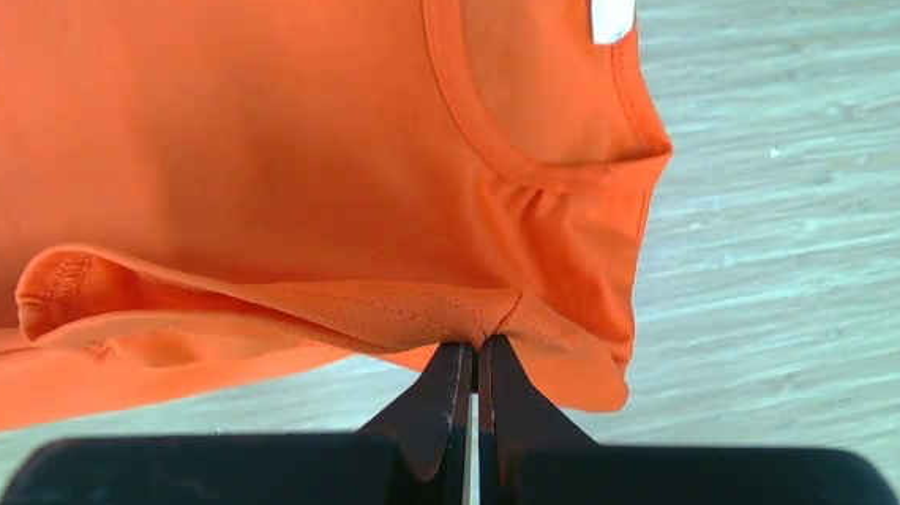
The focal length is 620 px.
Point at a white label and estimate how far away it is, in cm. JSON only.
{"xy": [611, 7], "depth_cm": 25.6}
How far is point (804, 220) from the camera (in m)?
0.31
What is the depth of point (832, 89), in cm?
29.0
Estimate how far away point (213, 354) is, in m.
0.24
